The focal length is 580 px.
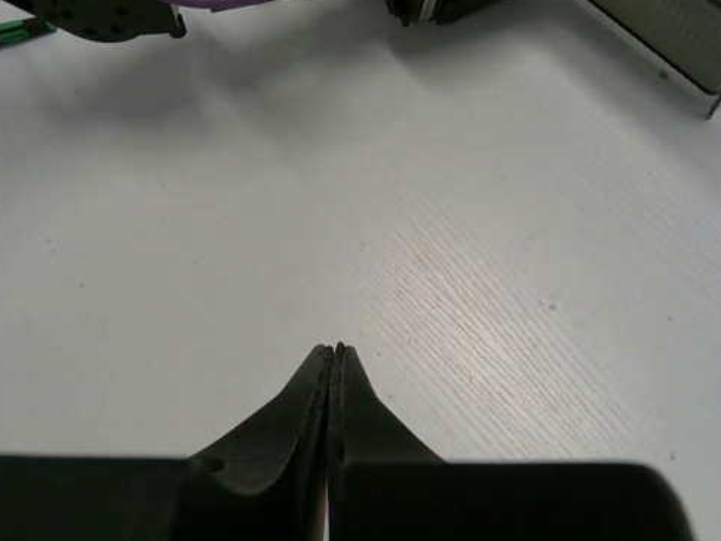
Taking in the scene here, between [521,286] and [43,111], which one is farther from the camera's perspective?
[43,111]

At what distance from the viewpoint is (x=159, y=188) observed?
0.366 m

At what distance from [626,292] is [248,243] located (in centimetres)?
21.1

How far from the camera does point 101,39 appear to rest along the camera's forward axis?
32.0 cm

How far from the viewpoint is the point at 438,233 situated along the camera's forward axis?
0.329 meters

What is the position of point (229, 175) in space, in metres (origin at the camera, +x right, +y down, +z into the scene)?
(-0.081, -0.058, 0.362)

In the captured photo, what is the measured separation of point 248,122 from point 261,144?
2.0 centimetres

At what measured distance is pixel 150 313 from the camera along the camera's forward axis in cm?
33.7

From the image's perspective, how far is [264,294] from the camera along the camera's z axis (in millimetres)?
331

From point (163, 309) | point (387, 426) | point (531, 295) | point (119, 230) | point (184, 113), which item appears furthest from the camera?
point (184, 113)

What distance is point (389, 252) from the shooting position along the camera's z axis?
12.94 inches

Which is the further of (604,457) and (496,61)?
(496,61)

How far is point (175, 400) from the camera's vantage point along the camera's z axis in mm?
317

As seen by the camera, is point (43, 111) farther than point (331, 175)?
Yes

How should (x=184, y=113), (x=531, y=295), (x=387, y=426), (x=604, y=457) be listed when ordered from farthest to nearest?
(x=184, y=113), (x=531, y=295), (x=604, y=457), (x=387, y=426)

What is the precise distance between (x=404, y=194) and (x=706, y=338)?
0.175 meters

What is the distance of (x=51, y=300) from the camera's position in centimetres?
35.0

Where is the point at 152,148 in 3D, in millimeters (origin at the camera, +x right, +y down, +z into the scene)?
(-134, -78, 377)

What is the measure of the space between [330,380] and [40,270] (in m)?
0.309

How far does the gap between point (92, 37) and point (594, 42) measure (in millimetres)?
290

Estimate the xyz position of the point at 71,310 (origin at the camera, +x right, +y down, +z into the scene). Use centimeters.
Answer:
(-17.3, 2.4, 34.5)

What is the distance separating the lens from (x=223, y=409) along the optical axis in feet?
1.021

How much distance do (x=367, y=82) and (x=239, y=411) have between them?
0.215 metres
